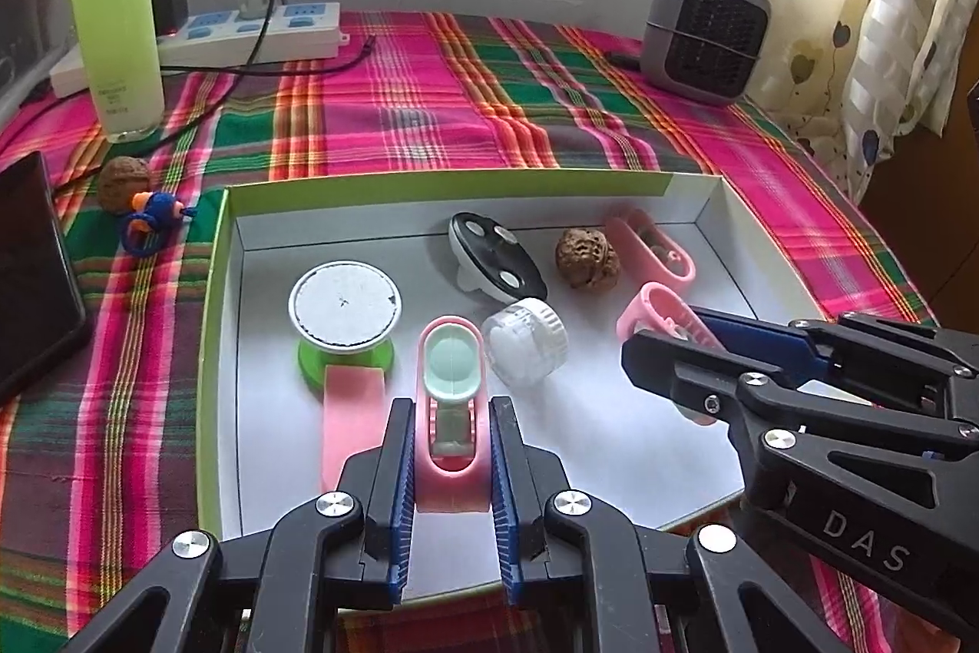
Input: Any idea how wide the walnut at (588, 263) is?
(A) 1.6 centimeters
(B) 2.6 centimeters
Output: B
